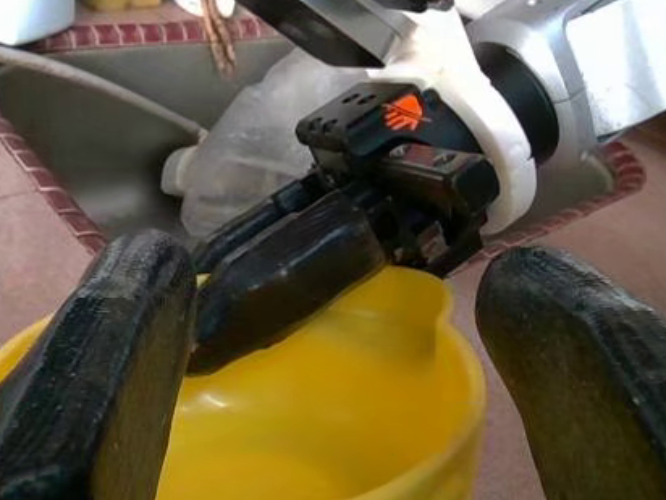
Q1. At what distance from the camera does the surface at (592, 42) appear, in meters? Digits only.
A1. 0.205

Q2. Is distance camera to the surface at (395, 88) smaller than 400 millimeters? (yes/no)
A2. Yes.

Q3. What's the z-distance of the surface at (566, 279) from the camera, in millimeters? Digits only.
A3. 89

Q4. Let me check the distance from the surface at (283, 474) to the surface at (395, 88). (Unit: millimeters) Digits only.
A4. 112

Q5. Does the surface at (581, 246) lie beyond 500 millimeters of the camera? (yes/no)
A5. No.

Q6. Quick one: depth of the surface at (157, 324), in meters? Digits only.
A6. 0.080

